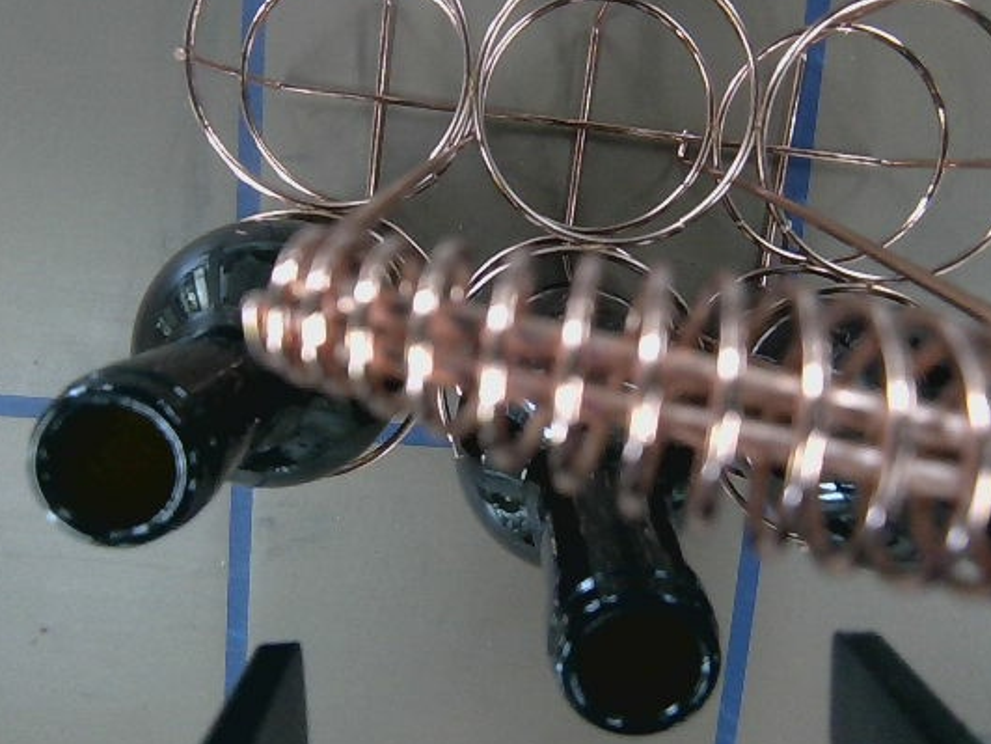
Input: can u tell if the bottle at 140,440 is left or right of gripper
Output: Left
